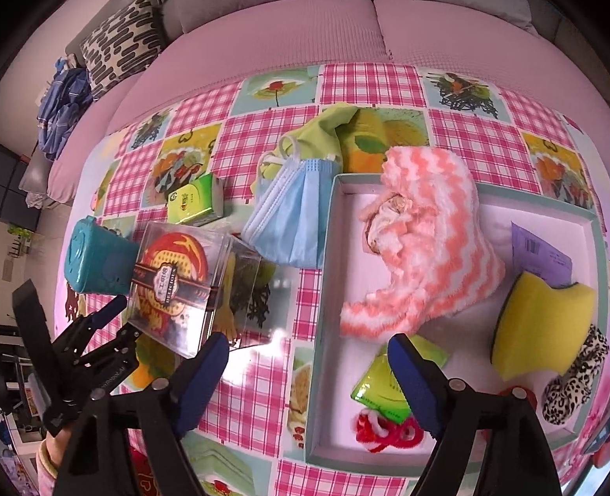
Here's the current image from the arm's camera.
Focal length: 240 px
more distant of the point at (302, 342) / the point at (416, 77) = point at (416, 77)
which farther the point at (215, 194) vs the point at (303, 241) = point at (215, 194)
the point at (482, 365) or the point at (184, 454) in front = point at (184, 454)
estimated depth of the point at (284, 473) (mm) = 153
the point at (302, 342) distance from the point at (215, 194) (mm) = 162
